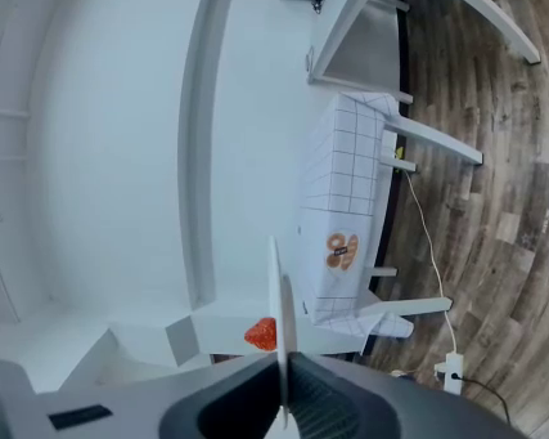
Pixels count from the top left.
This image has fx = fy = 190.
[request] Please tell me whether pixel (234,348) or pixel (171,344) is farther from the camera.
[reply] pixel (234,348)
[request] Of pixel (412,128) and pixel (310,81), which sits deeper in the scene?
[reply] pixel (310,81)
[request] Is pixel (464,227) nearer than 400 mm to the camera or not? Yes or no?
[reply] no
[request] Compute the depth of pixel (261,182) in camera coordinates. A rough figure will do.
[reply] about 1235 mm
